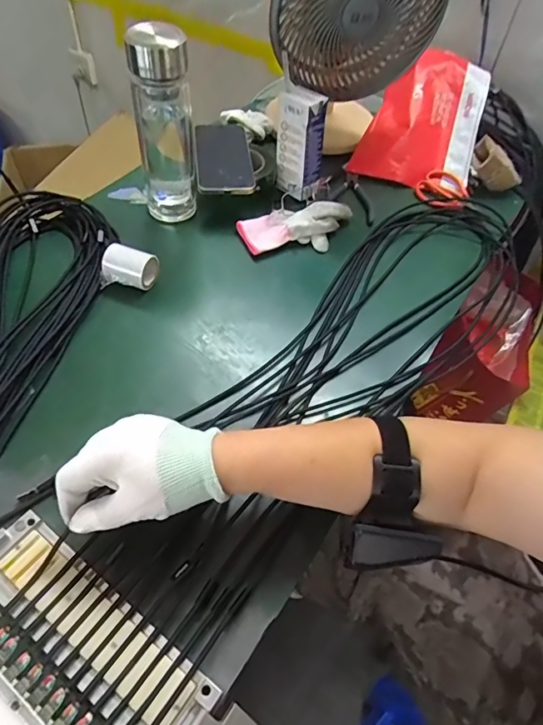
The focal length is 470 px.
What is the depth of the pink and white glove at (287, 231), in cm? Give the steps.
Opposite edges: (240, 236), (352, 213)
Physical size: about 15.2 cm
Size in the image = sqrt((352 - 240)^2 + (236 - 213)^2) = 114 px
Depth = focal length * physical size / size in the image = 470 * 15.2 / 114 = 62.7 cm
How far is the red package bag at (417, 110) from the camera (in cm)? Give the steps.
Opposite edges: (439, 49), (405, 186)
Physical size: about 22.0 cm
Size in the image = sqrt((439 - 405)^2 + (186 - 49)^2) = 141 px
Depth = focal length * physical size / size in the image = 470 * 22.0 / 141 = 73.3 cm
